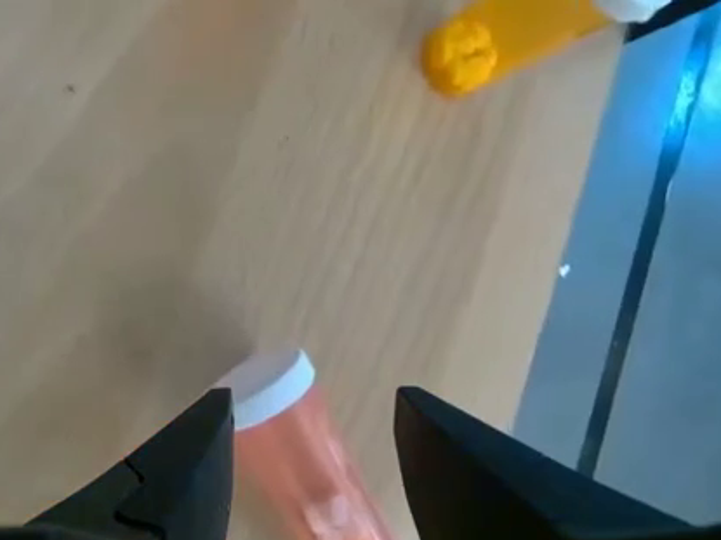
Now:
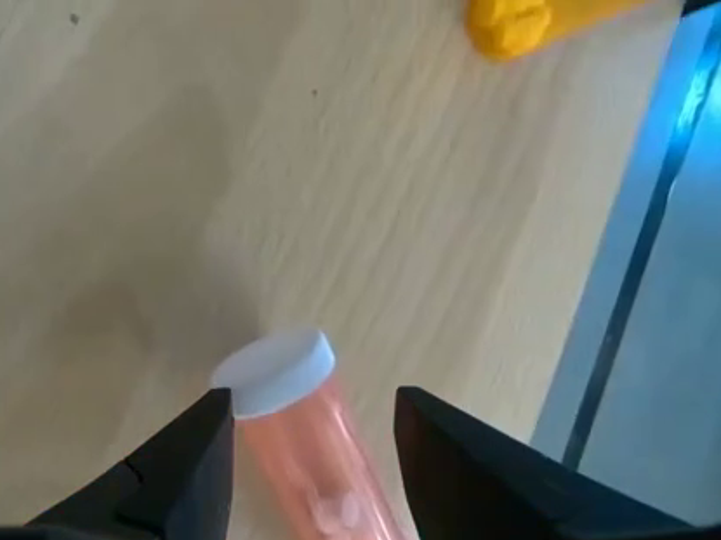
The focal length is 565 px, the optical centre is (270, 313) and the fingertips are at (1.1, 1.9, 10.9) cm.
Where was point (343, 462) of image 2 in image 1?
[329, 467]
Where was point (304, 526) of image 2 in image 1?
[298, 527]
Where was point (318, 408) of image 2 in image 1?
[303, 418]
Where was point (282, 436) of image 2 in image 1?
[271, 444]
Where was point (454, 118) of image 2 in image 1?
[415, 150]
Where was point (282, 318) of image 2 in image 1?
[266, 340]
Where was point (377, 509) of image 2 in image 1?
[364, 510]
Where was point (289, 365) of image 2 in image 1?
[274, 380]
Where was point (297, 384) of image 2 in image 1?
[283, 396]
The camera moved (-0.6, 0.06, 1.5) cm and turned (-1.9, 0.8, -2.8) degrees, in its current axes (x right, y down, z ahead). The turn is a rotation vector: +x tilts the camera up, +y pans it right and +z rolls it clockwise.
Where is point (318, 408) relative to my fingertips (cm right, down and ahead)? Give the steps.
Match in image 1: (303, 418)
Lens distortion: small
Corrected for the turn = (303, 418) rotated by (1.9, -0.8, 2.8) degrees = (290, 400)
Parallax in x = 290 - 318 = -28 px
Pixels from centre = 290 - 270 = 20 px
Depth = (focal length * move right - pixels from centre * move ahead) / parallax = (565 * (-0.6) - 20 * 1.5) / (-28) = (-339 - 30) / (-28) = -369 / (-28) = 13.2 cm
Right of the camera = (x - centre x) * depth / focal length = (318 - 270) * 13.2 / 565 = 1.1 cm
Down from the camera = (y - centre y) * depth / focal length = (408 - 313) * 13.2 / 565 = 2.2 cm
Offset = (right, down, depth) - fingertips = (1.1, 2.2, 13.2) - (1.1, 1.9, 10.9) = (0.0, 0.3, 2.3) cm
Between the fingers? no
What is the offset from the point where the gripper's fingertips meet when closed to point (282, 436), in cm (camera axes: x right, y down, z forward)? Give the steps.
Match in image 1: (271, 444)
Lens distortion: small
Corrected for the turn = (271, 444) rotated by (1.9, -0.8, 2.8) degrees = (257, 424)
Parallax in x = 257 - 282 = -25 px
Pixels from centre = 257 - 270 = -13 px
Depth = (focal length * move right - pixels from centre * move ahead) / parallax = (565 * (-0.6) - (-13) * 1.5) / (-25) = (-339 - (-19.5)) / (-25) = -319.5 / (-25) = 12.8 cm
Right of the camera = (x - centre x) * depth / focal length = (282 - 270) * 12.8 / 565 = 0.3 cm
Down from the camera = (y - centre y) * depth / focal length = (436 - 313) * 12.8 / 565 = 2.8 cm
Offset = (right, down, depth) - fingertips = (0.3, 2.8, 12.8) - (1.1, 1.9, 10.9) = (-0.8, 0.9, 1.9) cm
Between the fingers? maybe
